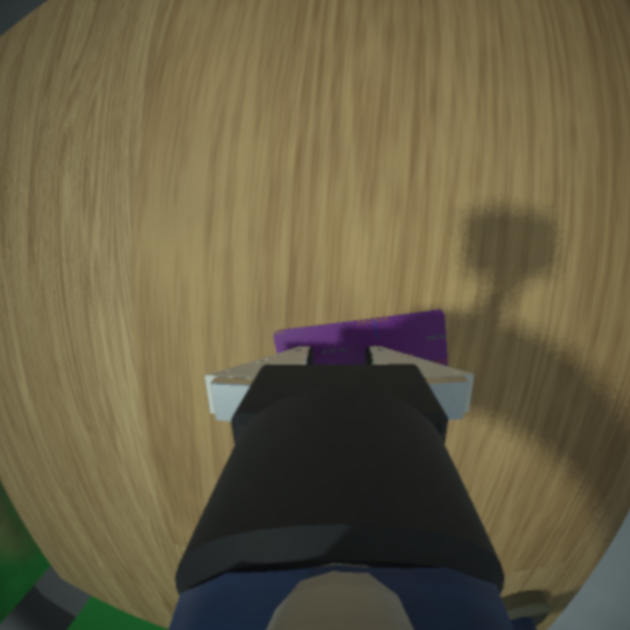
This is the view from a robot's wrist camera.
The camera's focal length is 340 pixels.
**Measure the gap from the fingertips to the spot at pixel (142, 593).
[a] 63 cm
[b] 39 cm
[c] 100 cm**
b

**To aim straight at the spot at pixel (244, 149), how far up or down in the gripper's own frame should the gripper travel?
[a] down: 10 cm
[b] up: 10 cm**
b

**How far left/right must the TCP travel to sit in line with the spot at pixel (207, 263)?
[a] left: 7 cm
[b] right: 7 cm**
a

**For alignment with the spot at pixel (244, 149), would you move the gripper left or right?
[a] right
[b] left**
b

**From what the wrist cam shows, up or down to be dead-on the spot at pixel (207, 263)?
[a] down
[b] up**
b

